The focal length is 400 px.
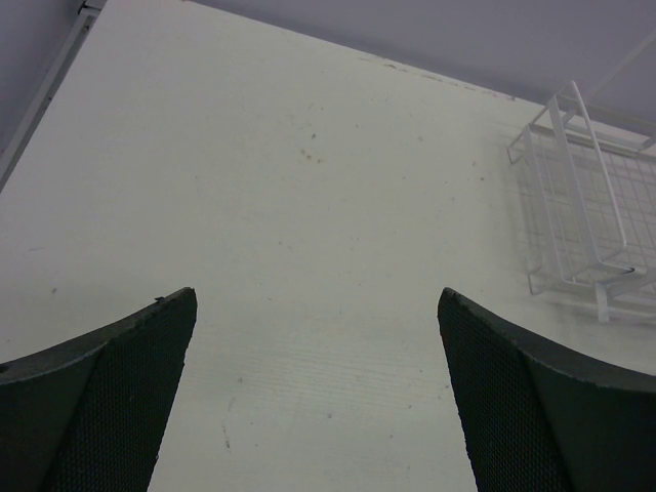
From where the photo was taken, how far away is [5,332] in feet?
1.132

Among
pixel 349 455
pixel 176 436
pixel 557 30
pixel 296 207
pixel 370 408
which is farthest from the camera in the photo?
pixel 557 30

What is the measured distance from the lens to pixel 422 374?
0.430m

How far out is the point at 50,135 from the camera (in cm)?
43.7

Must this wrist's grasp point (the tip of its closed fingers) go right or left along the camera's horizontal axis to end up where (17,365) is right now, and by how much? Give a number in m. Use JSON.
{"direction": "left", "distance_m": 0.058}

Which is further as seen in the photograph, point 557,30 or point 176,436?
point 557,30

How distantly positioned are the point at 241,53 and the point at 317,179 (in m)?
0.231

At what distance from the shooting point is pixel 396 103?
61.2 cm

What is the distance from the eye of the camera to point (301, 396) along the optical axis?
387mm

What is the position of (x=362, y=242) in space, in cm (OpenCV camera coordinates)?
(3.4, -0.8, 48.3)

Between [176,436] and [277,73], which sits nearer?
[176,436]

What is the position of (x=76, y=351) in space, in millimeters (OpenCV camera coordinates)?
(-58, 23, 90)

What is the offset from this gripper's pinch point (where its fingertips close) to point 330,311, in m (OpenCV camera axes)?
(0.004, 0.043, 0.285)

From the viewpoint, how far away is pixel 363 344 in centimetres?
42.7

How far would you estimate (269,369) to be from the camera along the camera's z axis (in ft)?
1.280

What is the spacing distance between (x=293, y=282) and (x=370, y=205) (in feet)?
0.489

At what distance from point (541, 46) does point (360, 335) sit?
1.865ft

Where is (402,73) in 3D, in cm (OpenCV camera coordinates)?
(11.1, -28.7, 64.8)

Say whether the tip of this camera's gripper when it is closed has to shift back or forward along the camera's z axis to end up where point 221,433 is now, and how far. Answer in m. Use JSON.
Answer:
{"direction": "forward", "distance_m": 0.207}

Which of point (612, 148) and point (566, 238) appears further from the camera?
point (612, 148)

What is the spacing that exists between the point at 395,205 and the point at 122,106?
35.7 centimetres

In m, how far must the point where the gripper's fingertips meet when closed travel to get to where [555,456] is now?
0.092

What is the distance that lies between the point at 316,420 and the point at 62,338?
24.3 cm

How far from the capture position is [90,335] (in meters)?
0.101

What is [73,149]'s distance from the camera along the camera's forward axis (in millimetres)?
437

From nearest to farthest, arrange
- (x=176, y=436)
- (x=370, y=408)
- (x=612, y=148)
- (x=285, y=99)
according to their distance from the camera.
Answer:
(x=176, y=436)
(x=370, y=408)
(x=285, y=99)
(x=612, y=148)

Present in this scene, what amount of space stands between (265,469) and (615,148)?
2.453 feet
